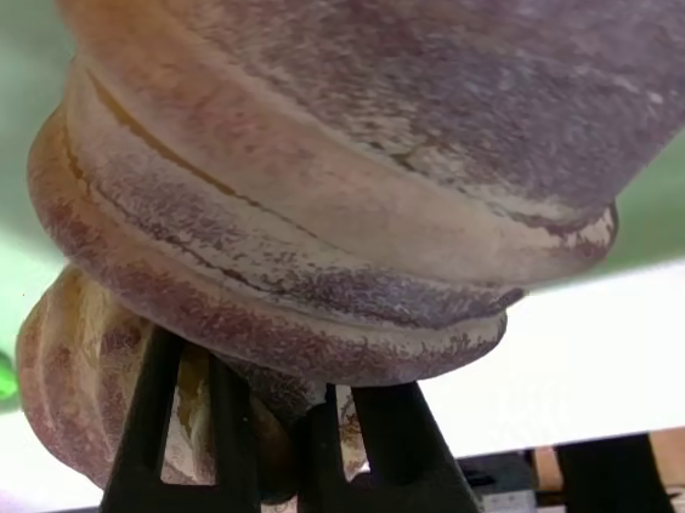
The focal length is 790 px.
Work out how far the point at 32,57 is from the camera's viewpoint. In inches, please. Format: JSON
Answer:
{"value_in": 5}
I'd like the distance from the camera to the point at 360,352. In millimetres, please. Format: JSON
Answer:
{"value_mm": 85}
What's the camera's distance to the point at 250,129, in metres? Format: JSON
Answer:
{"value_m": 0.07}
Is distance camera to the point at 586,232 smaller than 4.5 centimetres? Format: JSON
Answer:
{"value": false}
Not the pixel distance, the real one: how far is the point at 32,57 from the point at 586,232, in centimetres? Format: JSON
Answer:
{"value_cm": 9}
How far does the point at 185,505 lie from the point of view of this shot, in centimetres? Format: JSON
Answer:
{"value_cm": 8}
